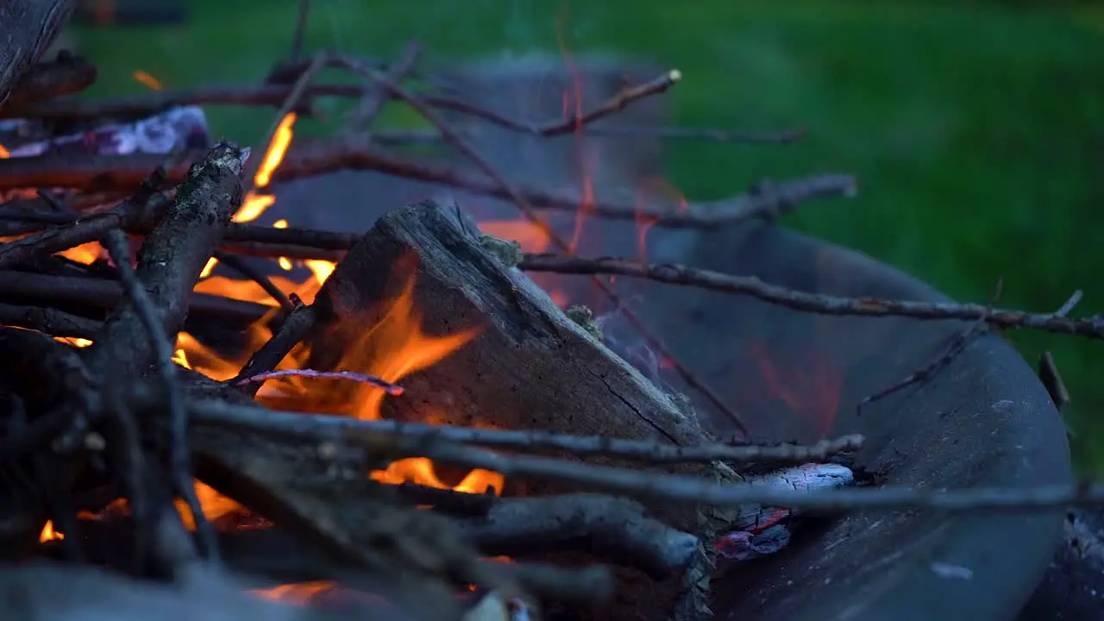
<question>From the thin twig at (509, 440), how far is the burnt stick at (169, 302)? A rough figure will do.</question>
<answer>Roughly 24 centimeters.</answer>
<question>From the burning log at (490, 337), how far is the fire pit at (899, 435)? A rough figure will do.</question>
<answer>Roughly 33 centimeters.</answer>
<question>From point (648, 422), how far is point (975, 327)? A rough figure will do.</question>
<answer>Roughly 30 centimeters.</answer>
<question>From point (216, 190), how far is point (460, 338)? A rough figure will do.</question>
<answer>Roughly 19 centimeters.</answer>
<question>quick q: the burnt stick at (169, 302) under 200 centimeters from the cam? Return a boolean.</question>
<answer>True</answer>
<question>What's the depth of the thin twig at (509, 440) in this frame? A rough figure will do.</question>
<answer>Roughly 72 centimeters.</answer>
